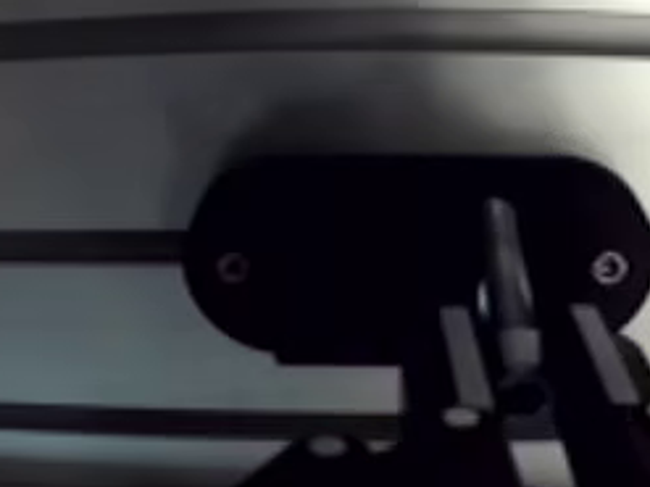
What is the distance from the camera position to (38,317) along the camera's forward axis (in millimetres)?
240

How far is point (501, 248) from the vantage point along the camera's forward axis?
19.1 cm

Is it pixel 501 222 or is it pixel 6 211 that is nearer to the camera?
pixel 501 222

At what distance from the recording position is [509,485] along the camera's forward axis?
11.7 cm

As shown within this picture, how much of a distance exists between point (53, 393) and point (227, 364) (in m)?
0.05

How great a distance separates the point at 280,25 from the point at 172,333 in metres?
0.08

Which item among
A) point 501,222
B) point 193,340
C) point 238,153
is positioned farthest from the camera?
point 193,340

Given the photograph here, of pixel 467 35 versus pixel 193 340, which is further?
pixel 193 340

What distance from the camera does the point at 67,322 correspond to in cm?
24.0

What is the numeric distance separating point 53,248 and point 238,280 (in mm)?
52

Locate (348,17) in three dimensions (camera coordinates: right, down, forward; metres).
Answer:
(0.005, -0.047, 0.209)

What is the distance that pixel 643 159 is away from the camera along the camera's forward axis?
0.21 meters

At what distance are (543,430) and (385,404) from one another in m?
0.04

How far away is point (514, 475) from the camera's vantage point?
4.73 inches

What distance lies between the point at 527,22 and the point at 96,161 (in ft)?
0.32

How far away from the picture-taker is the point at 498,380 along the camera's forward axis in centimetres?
16.9

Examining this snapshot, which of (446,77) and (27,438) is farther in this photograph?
(27,438)

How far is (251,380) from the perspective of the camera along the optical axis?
0.801 feet

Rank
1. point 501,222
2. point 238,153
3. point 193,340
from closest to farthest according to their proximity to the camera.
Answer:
point 501,222 → point 238,153 → point 193,340

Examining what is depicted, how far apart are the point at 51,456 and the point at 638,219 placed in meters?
0.16

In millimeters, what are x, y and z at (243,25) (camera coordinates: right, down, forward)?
(-17, -46, 211)

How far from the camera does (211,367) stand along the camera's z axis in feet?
0.80

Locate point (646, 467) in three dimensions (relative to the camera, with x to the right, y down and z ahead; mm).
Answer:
(42, 29, 125)
